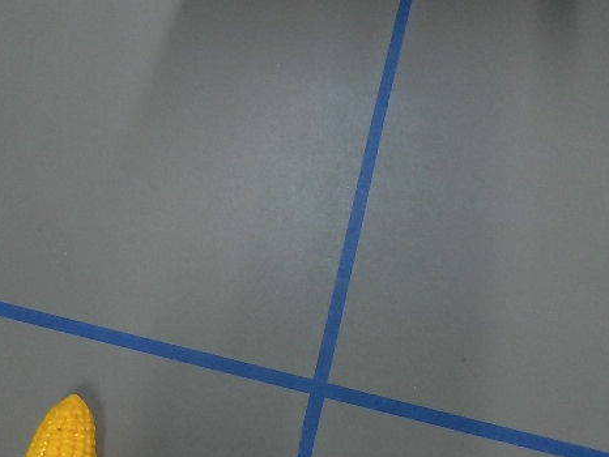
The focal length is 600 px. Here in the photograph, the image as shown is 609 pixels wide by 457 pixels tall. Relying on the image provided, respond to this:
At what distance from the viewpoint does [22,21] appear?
1.665 feet

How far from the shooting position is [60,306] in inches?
16.53

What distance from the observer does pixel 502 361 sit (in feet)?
1.376

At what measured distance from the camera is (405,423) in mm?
401

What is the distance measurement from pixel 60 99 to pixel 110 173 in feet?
0.259

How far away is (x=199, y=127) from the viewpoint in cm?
47.7

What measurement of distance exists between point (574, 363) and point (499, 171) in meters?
0.152

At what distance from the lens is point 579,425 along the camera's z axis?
40.6 centimetres

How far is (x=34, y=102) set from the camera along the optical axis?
47.9cm

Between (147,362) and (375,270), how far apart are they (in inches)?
6.87

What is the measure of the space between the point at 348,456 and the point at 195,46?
1.126ft

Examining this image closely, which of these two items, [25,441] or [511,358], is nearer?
[25,441]

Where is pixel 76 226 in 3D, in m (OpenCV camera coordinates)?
(-0.169, -0.001, 0.442)

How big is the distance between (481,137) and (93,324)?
32.6 cm

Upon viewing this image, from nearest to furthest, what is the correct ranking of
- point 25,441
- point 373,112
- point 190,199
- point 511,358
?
point 25,441 → point 511,358 → point 190,199 → point 373,112

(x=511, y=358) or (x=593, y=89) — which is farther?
(x=593, y=89)

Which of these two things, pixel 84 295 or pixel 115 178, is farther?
pixel 115 178

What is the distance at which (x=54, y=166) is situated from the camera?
45.9cm

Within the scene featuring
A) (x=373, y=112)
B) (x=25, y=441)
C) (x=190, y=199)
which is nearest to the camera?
(x=25, y=441)

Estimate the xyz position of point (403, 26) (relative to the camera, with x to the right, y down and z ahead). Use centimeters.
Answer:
(8.3, -17.0, 52.1)

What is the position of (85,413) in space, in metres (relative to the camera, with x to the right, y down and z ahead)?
(-0.138, 0.117, 0.372)

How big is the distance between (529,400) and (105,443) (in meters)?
0.287

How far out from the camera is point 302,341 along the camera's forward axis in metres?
0.418
